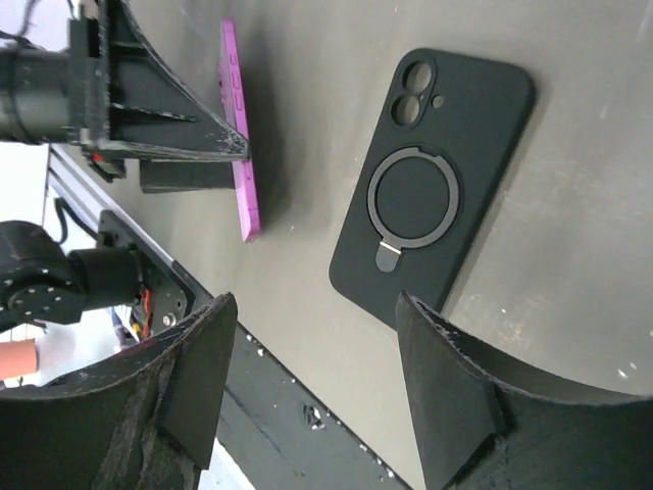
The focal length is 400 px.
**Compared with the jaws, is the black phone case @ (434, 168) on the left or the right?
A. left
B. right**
B

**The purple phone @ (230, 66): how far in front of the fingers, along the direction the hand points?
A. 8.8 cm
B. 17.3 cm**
B

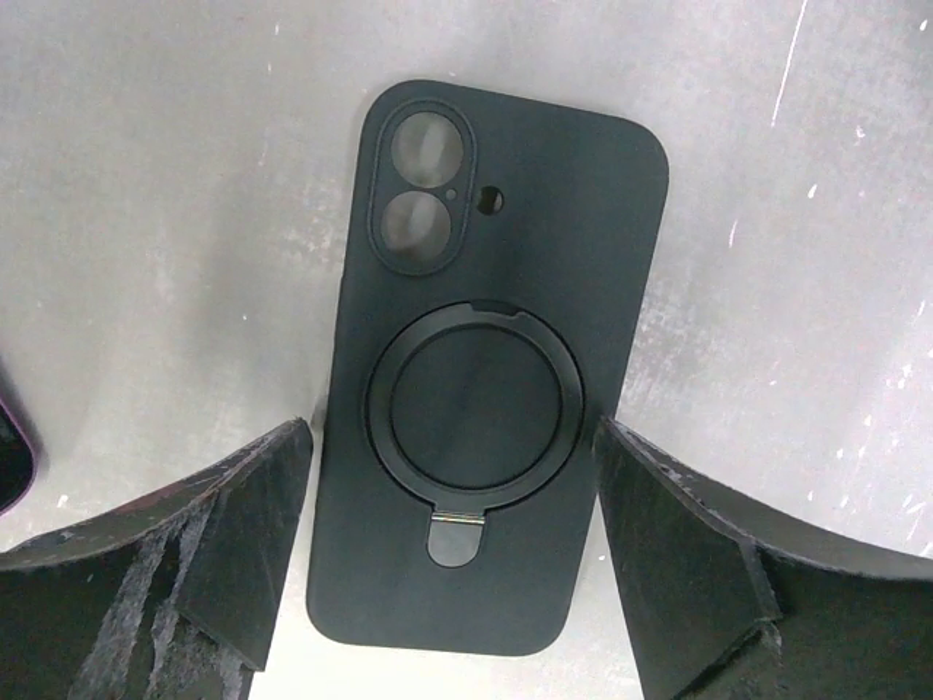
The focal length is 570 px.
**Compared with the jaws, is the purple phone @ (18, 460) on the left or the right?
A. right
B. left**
B

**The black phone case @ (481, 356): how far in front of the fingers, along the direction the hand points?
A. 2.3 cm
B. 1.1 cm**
B

